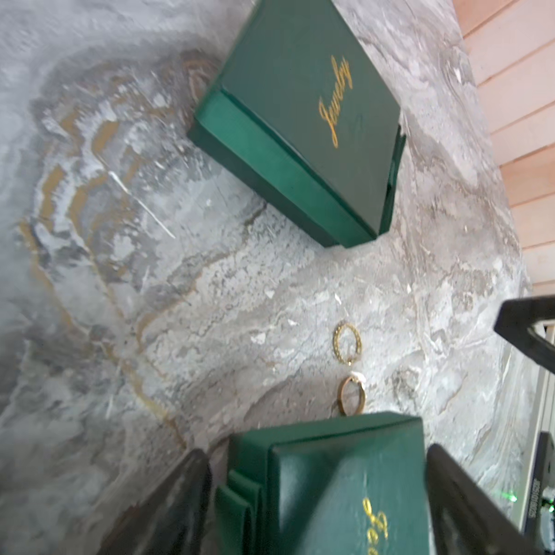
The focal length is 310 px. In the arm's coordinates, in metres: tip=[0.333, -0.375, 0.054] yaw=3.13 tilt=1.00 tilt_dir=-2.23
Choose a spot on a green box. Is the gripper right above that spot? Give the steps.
Green box: at (328, 485)
Spot straight below the gripper: (316, 460)
Gap right in the picture: about 0.003 m
Gap up in the picture: about -0.007 m
Picture right, in the arm's axes = (cos(yaw), sin(yaw)) = (cos(3.13), sin(3.13)) = (-1.000, 0.012)
Picture up, in the arm's axes = (-sin(yaw), cos(yaw)) = (-0.012, -1.000)
Move = gap right * picture right + gap up * picture up = 0.003 * (-1.000, 0.012) + (-0.007) * (-0.012, -1.000) = (-0.003, 0.007) m
Target = tip + move = (0.333, -0.375) + (-0.003, 0.007) = (0.330, -0.368) m
Length of the move = sqrt((-0.003)^2 + 0.007^2) = 0.008 m
Lined up (within 0.02 m)? 0.008 < 0.02, so yes
